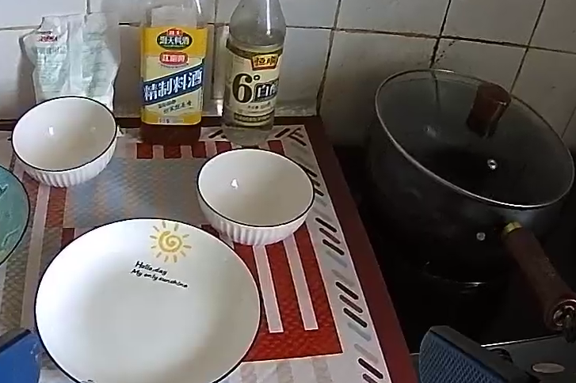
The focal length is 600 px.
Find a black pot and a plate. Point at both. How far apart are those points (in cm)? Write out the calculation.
Black pot: at (471, 176), depth ≈ 57.1 cm
Plate: at (145, 309), depth ≈ 53.8 cm
Gap across the image ≈ 34.6 cm
Depth gap = 57.1 − 53.8 = 3.3 cm
Total distance = √(gap across the image² + depth gap²) = √(34.6² + 3.3²) = 34.8 cm
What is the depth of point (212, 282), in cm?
55.7
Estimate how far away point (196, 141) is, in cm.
72.5
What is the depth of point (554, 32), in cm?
74.0
